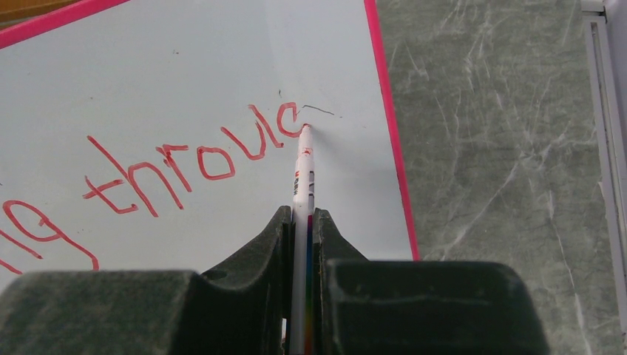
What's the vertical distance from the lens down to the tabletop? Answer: 36.3cm
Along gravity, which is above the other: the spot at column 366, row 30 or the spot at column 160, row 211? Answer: The spot at column 366, row 30
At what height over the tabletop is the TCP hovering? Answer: 21.5cm
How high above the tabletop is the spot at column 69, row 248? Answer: 17.2cm
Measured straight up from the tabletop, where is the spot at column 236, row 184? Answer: 17.5cm
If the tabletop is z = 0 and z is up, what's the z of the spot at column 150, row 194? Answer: 18.5cm
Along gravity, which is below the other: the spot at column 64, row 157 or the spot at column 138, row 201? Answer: The spot at column 138, row 201
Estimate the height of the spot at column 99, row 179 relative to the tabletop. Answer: 20.1cm
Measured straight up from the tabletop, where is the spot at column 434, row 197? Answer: 0.0cm
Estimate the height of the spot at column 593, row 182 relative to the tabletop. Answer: 0.0cm
